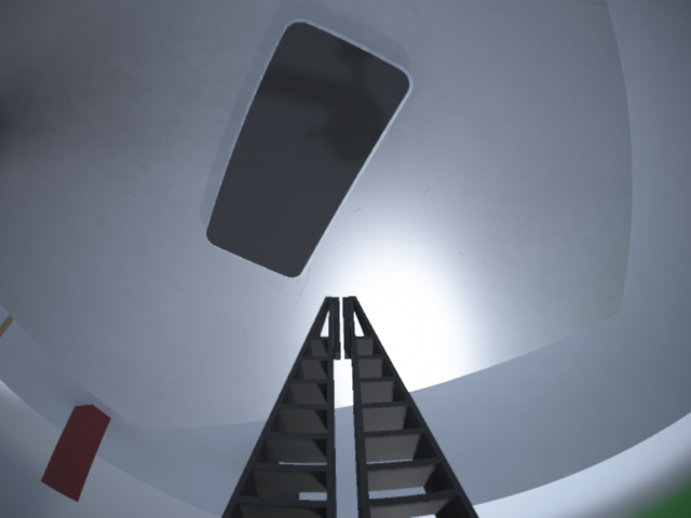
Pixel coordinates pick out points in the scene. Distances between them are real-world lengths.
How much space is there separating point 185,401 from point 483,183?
40.8 centimetres

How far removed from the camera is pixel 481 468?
7.093 feet

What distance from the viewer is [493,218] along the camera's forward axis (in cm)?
20.5

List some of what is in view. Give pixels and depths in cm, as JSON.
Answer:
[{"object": "phone", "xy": [302, 146], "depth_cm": 17.4}]

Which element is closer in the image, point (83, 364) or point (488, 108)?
point (488, 108)

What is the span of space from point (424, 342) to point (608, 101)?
23.8 centimetres

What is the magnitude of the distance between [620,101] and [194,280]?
13.26 inches

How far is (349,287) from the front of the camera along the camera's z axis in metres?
0.24

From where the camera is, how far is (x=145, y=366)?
1.059ft

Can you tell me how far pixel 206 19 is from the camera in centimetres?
13.7

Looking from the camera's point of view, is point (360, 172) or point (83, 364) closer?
point (360, 172)

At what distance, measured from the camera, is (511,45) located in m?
0.14

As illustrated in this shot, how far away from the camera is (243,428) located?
1732 mm

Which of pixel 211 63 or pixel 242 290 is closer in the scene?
pixel 211 63

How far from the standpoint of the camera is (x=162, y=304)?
0.857 feet

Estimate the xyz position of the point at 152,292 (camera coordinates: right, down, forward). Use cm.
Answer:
(-16.7, 3.0, 25.4)

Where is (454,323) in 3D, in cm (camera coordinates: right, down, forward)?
(9.0, 5.3, 26.2)

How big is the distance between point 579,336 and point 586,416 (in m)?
1.13
